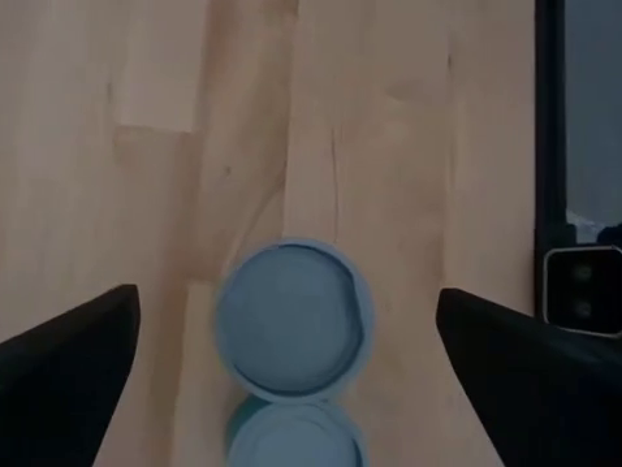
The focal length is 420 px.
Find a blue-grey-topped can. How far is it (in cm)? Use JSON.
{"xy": [293, 319], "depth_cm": 17.5}
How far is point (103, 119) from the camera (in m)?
0.224
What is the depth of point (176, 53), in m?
0.234
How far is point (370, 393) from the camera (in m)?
0.225
